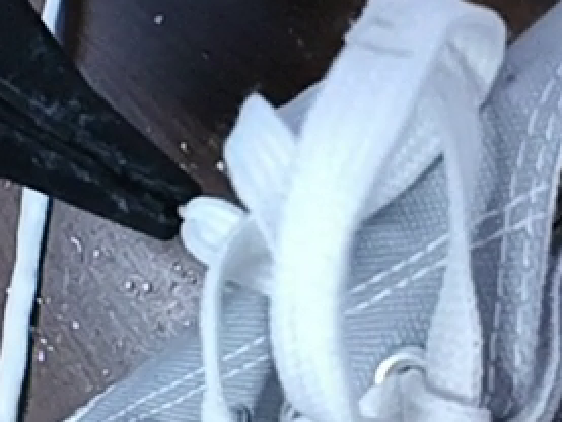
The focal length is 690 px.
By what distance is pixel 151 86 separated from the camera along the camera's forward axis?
19.0 centimetres

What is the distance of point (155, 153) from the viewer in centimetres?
12.0

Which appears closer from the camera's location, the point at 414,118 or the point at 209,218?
the point at 414,118

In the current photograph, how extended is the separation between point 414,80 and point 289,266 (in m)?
0.021

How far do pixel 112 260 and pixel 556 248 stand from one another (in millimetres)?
131

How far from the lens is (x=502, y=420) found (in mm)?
74

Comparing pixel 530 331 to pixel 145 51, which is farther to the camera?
pixel 145 51

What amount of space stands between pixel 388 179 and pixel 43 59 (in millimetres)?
67

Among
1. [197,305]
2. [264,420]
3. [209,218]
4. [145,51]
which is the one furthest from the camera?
[145,51]

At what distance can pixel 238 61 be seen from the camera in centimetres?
17.8

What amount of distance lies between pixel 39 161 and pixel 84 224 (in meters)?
0.086

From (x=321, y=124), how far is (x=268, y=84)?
11.1 centimetres

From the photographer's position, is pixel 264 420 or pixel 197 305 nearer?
pixel 264 420

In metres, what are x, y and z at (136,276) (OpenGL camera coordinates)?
(-0.039, -0.018, -0.182)

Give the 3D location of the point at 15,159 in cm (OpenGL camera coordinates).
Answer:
(-4.4, 0.8, -10.9)

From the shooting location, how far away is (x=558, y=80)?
0.252ft

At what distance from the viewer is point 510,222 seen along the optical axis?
0.250 ft

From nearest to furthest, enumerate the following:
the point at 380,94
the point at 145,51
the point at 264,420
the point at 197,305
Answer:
the point at 380,94 < the point at 264,420 < the point at 197,305 < the point at 145,51

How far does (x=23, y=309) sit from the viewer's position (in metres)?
0.197

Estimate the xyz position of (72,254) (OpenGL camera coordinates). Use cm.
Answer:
(-6.1, -1.3, -19.4)

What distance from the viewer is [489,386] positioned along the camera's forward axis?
0.243 feet

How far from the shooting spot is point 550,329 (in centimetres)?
8.0

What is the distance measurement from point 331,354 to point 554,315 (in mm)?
32
